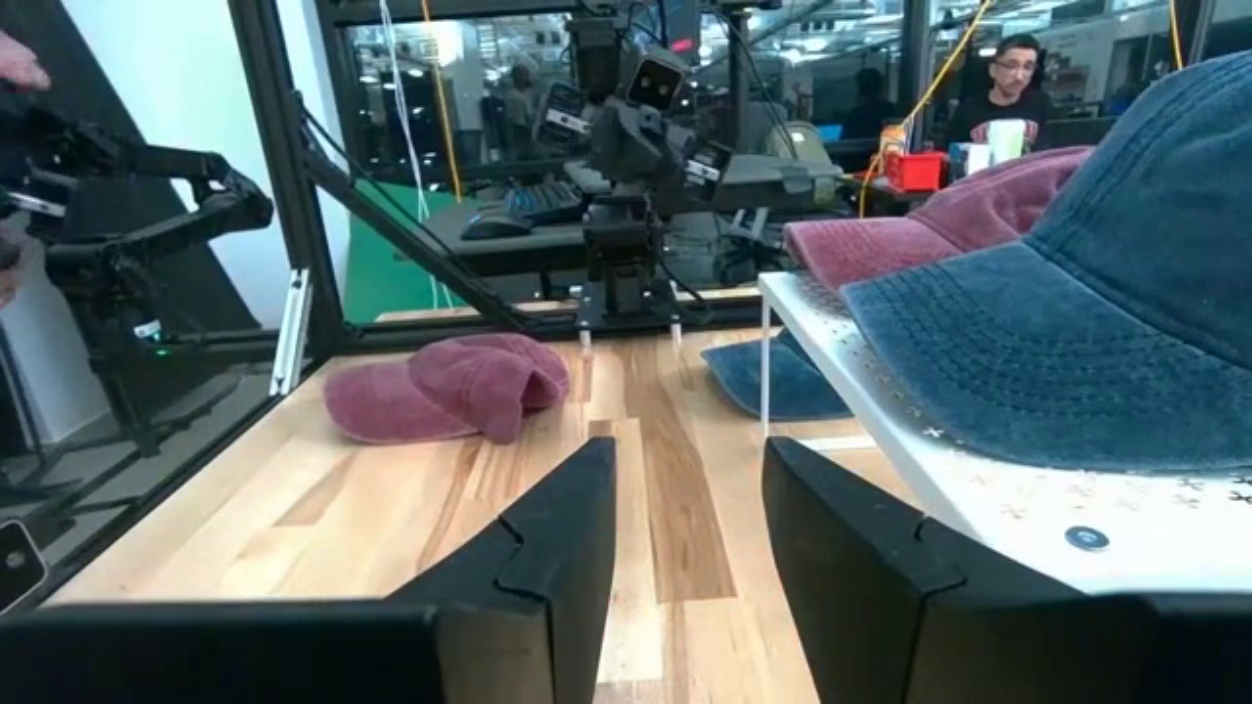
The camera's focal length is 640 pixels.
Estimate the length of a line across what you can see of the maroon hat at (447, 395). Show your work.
Actual size: about 8.8 cm
Endpoints: (447, 341), (447, 437)
Size in the image = 437 - 341 = 96 px
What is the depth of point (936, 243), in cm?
33.6
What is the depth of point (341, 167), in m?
0.700
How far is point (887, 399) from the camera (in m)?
0.243
